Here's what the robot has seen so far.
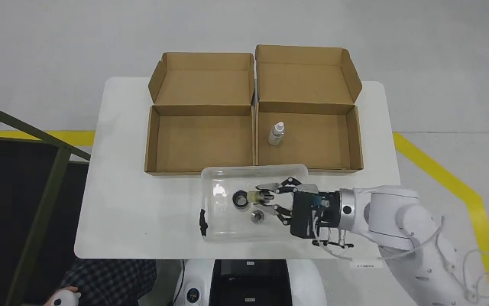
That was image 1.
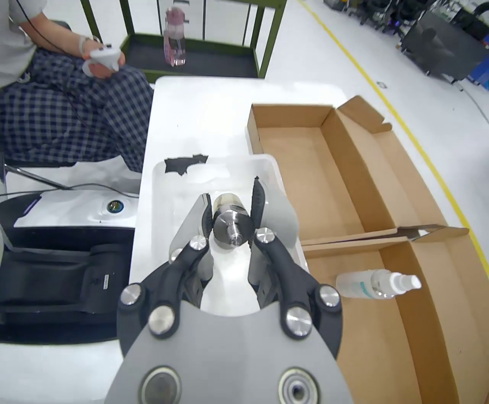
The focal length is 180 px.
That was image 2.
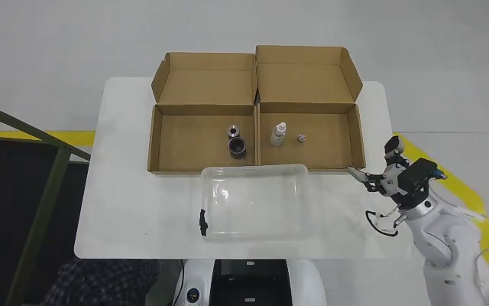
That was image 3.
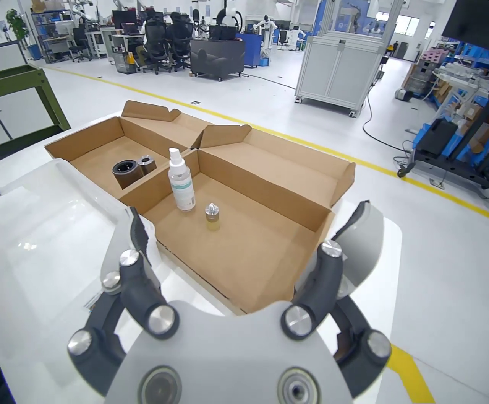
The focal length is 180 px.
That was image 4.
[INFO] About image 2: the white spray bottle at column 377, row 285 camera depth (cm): 22.8
